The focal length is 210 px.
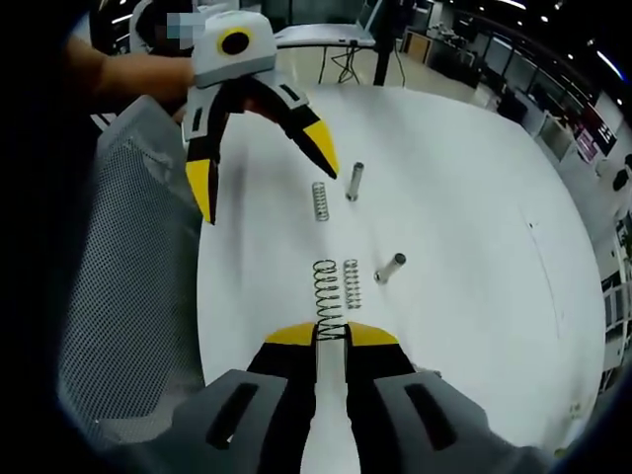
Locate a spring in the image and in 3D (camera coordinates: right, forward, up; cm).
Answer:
(327, 295), at (0.4, 21.1, -6.3)

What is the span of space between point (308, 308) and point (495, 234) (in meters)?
0.310

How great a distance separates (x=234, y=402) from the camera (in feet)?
0.142

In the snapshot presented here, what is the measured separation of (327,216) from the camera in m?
0.255

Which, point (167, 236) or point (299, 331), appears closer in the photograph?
point (299, 331)

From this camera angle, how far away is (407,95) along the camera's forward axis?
464mm

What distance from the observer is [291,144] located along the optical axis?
323mm

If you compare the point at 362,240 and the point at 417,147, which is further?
the point at 417,147

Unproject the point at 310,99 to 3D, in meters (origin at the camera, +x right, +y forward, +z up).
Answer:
(-0.030, 0.411, 0.313)

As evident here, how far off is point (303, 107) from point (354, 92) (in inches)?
15.77

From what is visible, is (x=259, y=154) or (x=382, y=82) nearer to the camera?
(x=259, y=154)

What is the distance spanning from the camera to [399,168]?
12.07 inches

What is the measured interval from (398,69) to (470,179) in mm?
3708

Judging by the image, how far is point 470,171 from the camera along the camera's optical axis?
325 mm

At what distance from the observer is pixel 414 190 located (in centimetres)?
28.6

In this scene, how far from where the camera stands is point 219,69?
115mm

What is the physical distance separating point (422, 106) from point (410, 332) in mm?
541

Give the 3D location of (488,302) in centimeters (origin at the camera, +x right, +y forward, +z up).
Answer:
(22.1, 20.5, -9.1)
